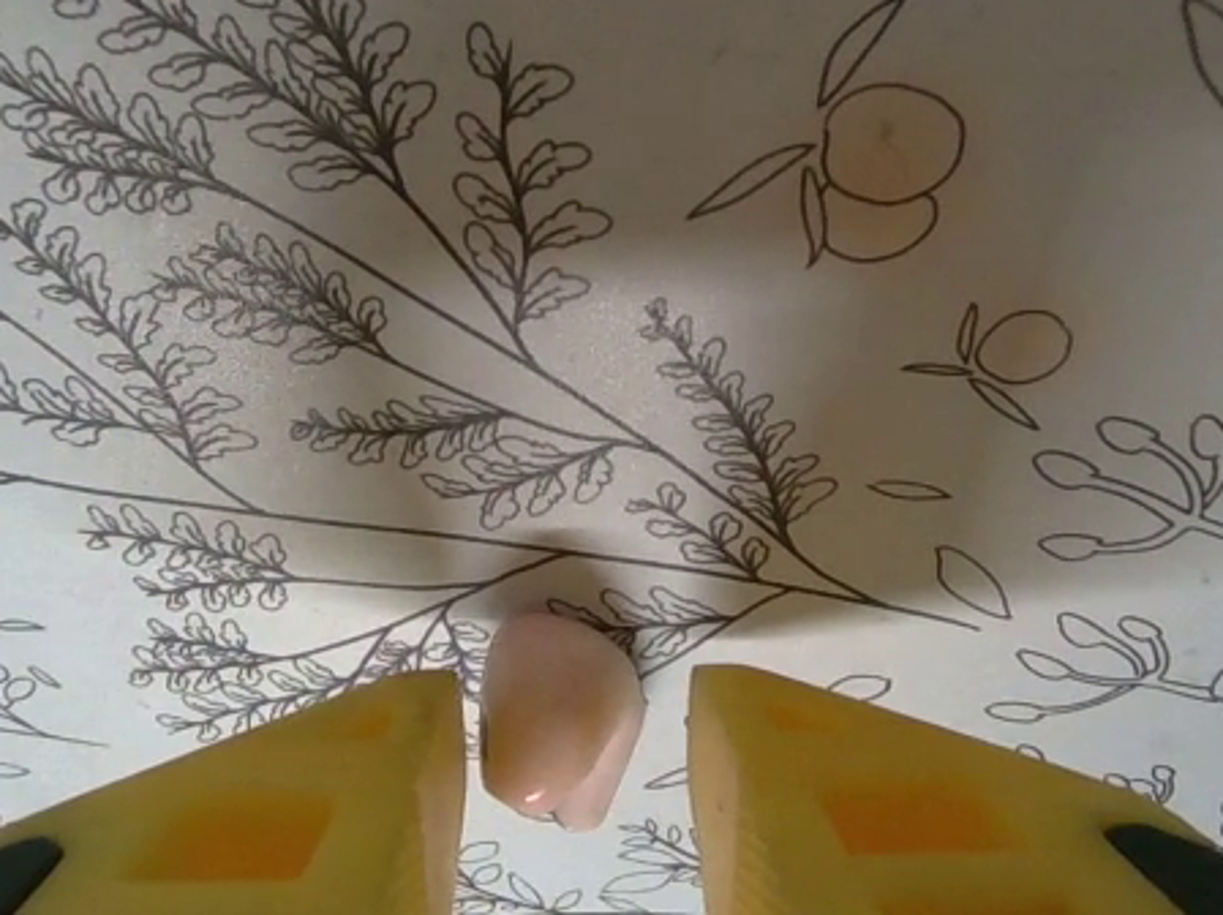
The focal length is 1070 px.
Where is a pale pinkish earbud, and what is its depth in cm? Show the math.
Location: (565, 706)
Opposite edges: (525, 815), (585, 625)
Size in the image = √((585 − 525)² + (815 − 625)²) = 199 px
Real size ≈ 1.8 cm
Distance = focal length × real size ÷ size in the image = 1070 × 1.8 ÷ 199 = 9.7 cm
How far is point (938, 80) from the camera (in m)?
0.068
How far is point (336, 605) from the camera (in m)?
0.100
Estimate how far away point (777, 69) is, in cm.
6.8
